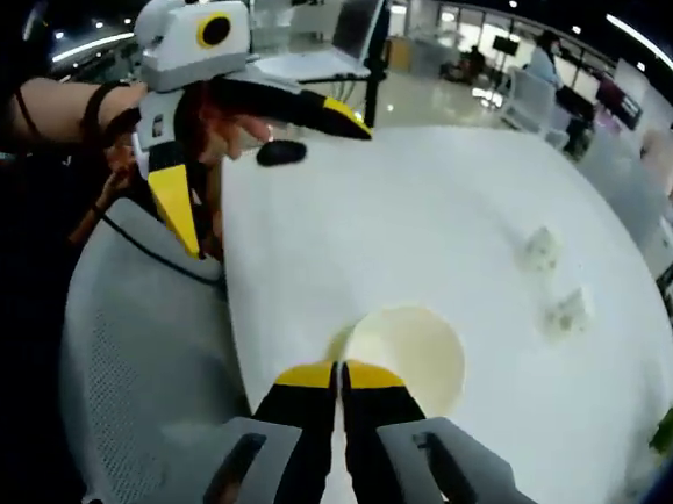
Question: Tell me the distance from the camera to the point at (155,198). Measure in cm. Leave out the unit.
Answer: 9.5

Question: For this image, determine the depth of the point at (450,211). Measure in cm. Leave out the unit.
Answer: 37.1

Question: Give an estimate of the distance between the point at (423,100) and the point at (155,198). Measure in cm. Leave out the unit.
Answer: 381.3

